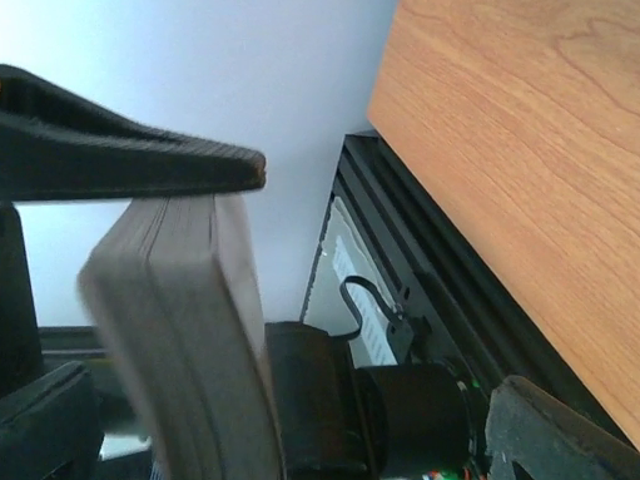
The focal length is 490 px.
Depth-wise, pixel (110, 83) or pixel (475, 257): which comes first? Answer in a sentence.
Comparing how far pixel (110, 83) and pixel (475, 257) are from the camera, the nearer is pixel (475, 257).
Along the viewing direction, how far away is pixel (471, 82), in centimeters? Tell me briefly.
The distance from the camera to pixel (471, 82) is 30.1 cm.
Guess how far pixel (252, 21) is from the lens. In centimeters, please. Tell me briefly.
Measured from the camera, pixel (252, 21) is 42.6 cm away.
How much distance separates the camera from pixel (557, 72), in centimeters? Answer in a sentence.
Relative to the camera, pixel (557, 72) sits at a depth of 23.7 cm.
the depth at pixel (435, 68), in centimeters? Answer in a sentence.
In this image, the depth of pixel (435, 68) is roughly 34.2 cm.
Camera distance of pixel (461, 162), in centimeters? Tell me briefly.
By my estimate, pixel (461, 162) is 31.1 cm from the camera.
